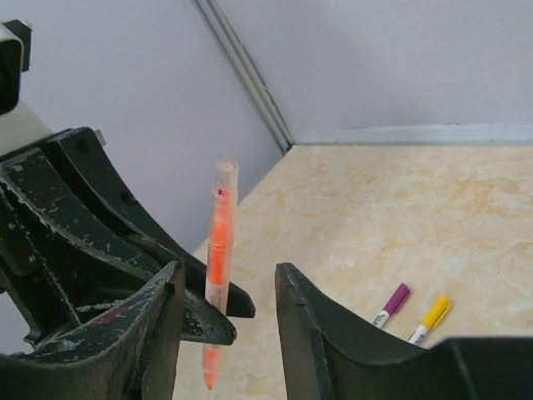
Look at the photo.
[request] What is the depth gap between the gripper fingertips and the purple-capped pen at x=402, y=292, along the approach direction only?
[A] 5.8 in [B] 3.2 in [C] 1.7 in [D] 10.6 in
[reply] [A]
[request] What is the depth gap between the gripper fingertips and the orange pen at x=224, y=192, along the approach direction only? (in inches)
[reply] 0.8 in
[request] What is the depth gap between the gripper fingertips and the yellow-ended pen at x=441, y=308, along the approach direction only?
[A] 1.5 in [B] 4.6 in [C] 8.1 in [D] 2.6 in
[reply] [B]
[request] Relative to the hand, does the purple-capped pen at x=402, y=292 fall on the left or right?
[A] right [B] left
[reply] [A]
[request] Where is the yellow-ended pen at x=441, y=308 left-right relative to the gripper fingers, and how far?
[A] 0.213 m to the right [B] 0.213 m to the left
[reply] [A]
